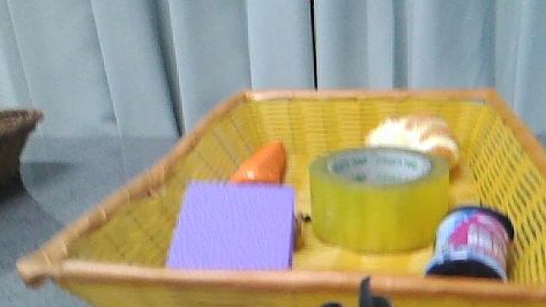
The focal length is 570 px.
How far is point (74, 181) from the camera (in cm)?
62.1
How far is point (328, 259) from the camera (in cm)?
41.5
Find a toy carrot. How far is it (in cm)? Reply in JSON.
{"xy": [264, 166], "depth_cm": 50.5}
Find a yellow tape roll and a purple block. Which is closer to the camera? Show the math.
Yellow tape roll: pixel (378, 199), depth ≈ 40.3 cm
Purple block: pixel (231, 225), depth ≈ 30.1 cm
Comparison: 30.1 < 40.3
Answer: purple block
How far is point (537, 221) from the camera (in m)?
0.363
